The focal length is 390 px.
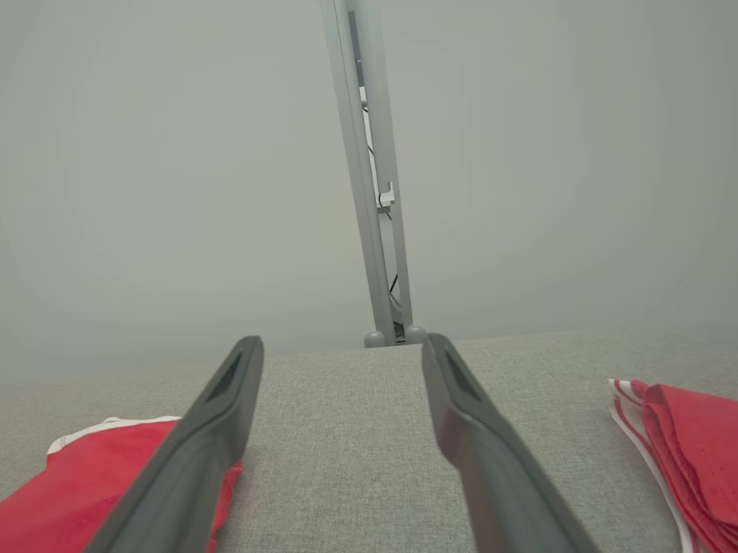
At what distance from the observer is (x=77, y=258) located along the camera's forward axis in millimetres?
697

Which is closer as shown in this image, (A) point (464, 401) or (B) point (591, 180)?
(A) point (464, 401)

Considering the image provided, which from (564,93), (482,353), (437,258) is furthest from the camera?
(437,258)

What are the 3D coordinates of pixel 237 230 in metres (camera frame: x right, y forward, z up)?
(-0.230, 0.675, 0.080)

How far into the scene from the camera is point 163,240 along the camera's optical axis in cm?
68.3

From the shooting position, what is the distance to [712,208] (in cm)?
63.0

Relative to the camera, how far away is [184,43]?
1.908 feet

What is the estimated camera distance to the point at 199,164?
639 millimetres

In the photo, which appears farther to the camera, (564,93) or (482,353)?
(564,93)

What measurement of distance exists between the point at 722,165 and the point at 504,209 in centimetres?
30.9

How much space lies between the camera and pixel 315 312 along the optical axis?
0.726 m

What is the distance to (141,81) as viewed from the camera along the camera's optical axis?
1.959 ft

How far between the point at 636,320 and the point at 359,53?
627 millimetres

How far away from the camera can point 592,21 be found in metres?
0.560

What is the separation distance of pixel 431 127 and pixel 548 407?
455 mm

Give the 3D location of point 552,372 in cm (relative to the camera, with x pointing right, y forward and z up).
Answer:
(16.0, 35.1, -8.5)

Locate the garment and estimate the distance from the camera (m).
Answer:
(74, 488), 0.207 m

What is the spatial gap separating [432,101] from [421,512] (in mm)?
554
